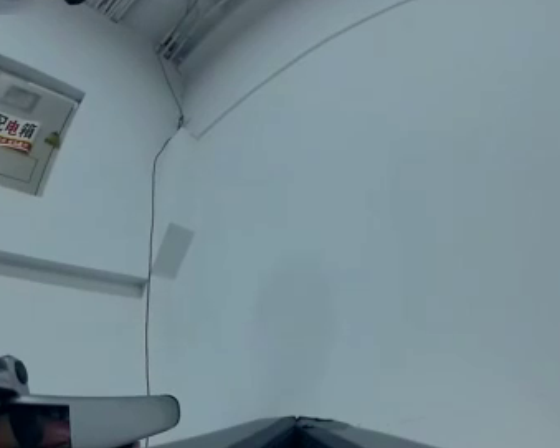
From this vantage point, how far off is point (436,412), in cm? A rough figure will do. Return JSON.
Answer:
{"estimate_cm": 29}
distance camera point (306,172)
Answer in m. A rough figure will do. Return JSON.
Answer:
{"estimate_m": 0.66}
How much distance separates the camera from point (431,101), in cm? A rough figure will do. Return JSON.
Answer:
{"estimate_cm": 53}
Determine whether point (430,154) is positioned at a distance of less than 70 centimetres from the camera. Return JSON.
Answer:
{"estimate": true}
